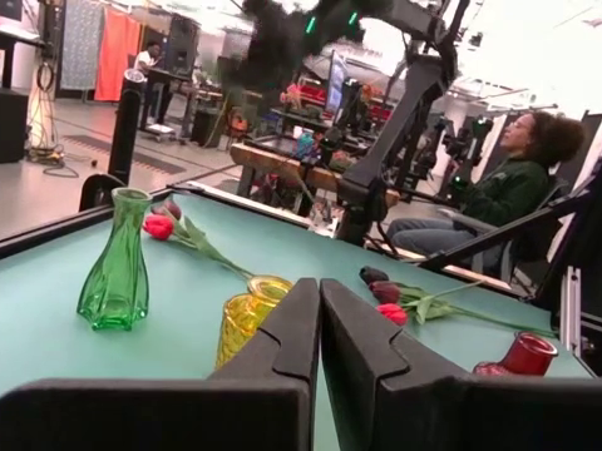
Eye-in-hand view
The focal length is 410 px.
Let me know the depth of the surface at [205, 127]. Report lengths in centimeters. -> 573.1
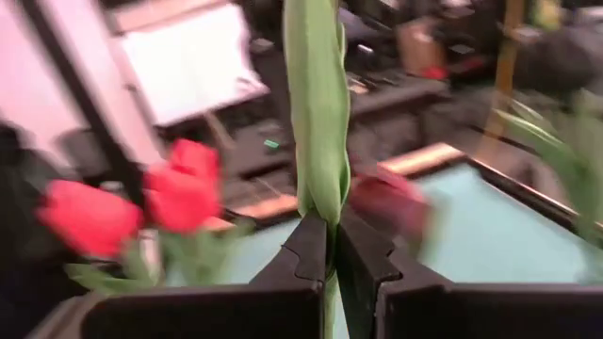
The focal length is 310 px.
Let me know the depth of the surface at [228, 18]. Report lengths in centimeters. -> 297.0
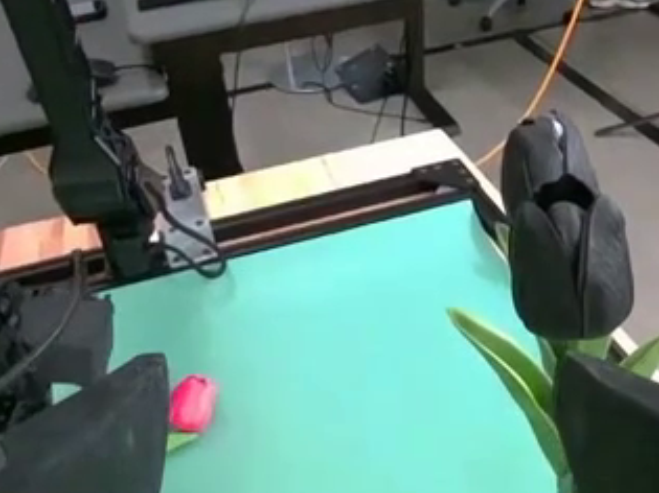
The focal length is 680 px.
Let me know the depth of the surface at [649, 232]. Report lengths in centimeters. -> 201.7
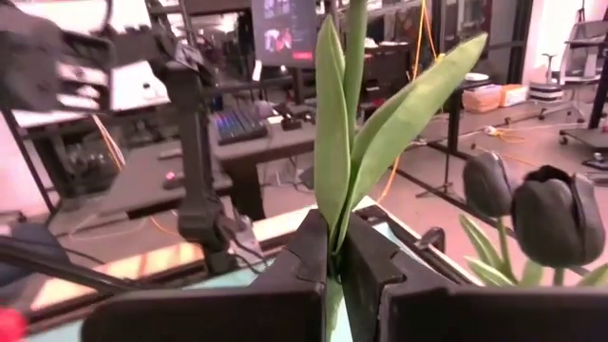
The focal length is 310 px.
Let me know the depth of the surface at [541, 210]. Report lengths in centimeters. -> 13.7
